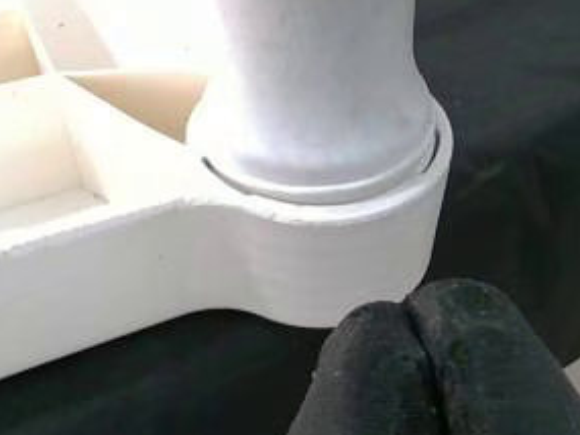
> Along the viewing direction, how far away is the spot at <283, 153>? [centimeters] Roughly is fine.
18 centimeters.
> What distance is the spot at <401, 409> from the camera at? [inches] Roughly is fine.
About 3 inches from the camera.
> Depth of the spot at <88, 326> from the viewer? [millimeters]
The camera is 204 millimeters from the spot at <88, 326>.
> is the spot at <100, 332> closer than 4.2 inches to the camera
No
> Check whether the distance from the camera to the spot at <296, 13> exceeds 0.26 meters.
No
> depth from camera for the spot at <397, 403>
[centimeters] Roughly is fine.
7 centimeters or so.
